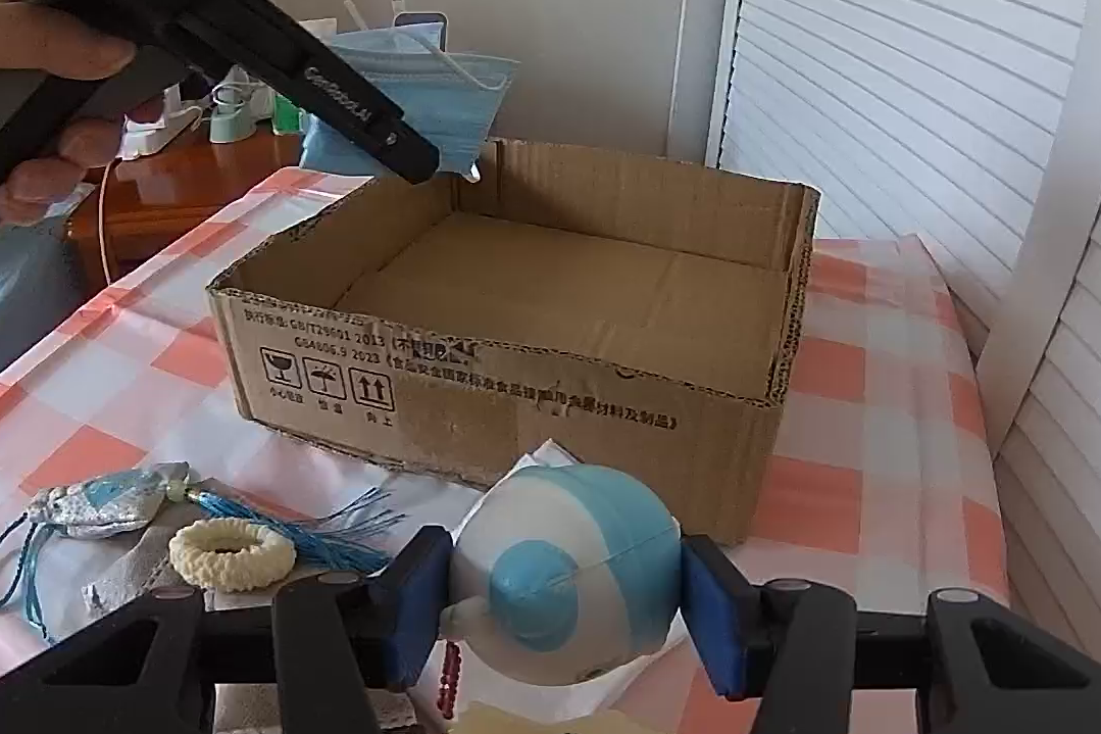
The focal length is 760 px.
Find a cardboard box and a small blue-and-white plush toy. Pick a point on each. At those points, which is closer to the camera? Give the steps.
Cardboard box: pixel (612, 304), depth ~ 44.3 cm
Small blue-and-white plush toy: pixel (567, 563), depth ~ 11.7 cm
Depths: 11.7 < 44.3
Answer: small blue-and-white plush toy
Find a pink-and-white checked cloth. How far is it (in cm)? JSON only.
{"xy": [879, 489], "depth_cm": 33.5}
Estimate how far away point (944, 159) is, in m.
0.53
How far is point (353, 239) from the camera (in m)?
0.43
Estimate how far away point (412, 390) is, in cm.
31.0
